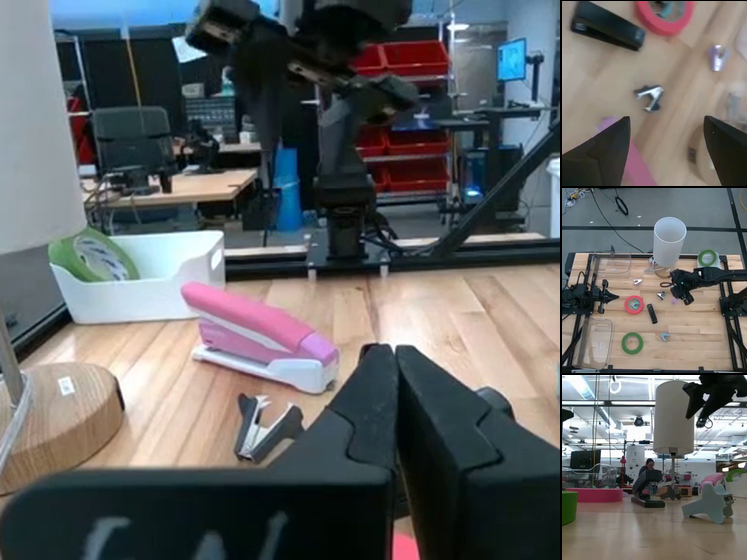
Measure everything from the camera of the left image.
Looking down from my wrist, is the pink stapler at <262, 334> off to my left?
Yes
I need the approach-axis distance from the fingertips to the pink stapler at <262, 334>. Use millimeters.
328 millimetres from the fingertips.
